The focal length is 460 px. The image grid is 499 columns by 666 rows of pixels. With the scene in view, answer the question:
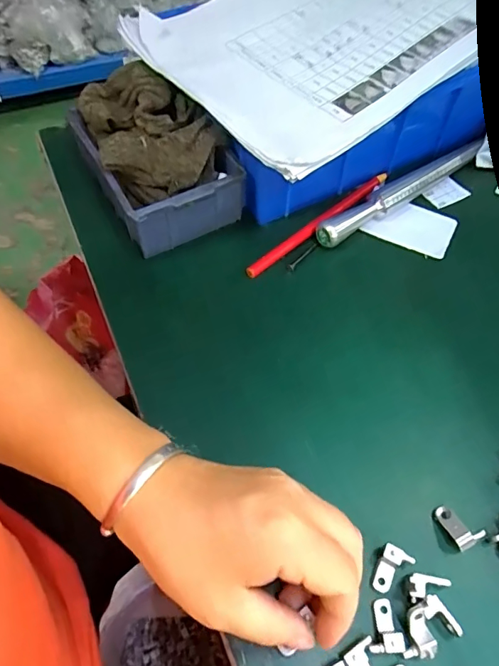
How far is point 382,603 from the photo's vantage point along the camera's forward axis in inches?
9.77

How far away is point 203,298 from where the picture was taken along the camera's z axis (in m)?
0.36

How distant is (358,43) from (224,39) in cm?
10.8

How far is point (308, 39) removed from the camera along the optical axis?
0.37m

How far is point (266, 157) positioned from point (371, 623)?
0.28m

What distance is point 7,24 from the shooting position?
1.85 meters

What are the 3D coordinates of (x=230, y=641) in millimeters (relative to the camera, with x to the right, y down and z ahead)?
(-10, 159, 239)

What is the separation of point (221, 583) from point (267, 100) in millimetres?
306

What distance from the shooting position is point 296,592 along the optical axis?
0.24 meters

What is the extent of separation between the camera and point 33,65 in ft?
5.94

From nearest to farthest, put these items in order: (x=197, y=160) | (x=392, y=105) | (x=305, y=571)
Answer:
(x=305, y=571) < (x=392, y=105) < (x=197, y=160)

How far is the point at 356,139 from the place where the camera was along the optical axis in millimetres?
309

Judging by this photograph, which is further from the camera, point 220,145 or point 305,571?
point 220,145

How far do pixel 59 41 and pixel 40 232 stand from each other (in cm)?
86.3

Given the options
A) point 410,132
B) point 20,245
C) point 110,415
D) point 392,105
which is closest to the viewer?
point 110,415

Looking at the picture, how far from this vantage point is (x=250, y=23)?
1.259 feet

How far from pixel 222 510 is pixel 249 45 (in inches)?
13.86

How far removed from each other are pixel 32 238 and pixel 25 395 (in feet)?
4.48

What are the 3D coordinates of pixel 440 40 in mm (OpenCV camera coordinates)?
(142, -216, 343)

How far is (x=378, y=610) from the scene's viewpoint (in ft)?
0.81

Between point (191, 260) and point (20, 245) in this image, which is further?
point (20, 245)

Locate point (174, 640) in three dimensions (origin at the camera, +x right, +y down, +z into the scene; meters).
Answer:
(-0.110, 0.450, 0.678)

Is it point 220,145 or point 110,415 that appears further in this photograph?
point 220,145
